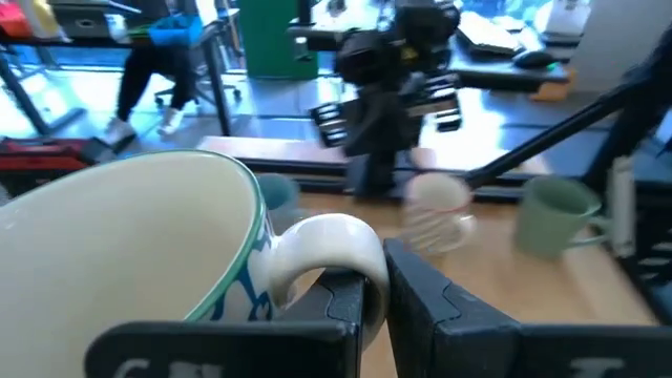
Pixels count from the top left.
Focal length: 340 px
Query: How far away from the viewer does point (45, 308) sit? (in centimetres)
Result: 10.7 cm.
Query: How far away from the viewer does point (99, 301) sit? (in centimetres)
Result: 11.7 cm.
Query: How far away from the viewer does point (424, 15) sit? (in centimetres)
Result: 39.0 cm.
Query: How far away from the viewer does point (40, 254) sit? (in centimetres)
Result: 11.0 cm.
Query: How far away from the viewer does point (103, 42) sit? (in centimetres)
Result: 177.3 cm.
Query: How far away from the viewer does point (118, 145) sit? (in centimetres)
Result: 231.1 cm.
